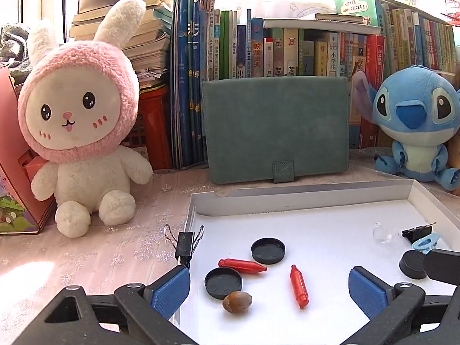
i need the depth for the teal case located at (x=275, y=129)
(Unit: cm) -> 39.2cm
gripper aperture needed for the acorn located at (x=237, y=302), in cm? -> 2.0cm
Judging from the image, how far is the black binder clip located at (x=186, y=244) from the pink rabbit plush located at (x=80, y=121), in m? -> 0.185m
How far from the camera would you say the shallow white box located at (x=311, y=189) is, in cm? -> 34.4cm
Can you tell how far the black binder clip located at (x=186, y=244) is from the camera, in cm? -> 24.5cm
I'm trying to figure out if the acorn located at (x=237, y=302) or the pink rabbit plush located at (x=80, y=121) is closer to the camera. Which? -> the acorn
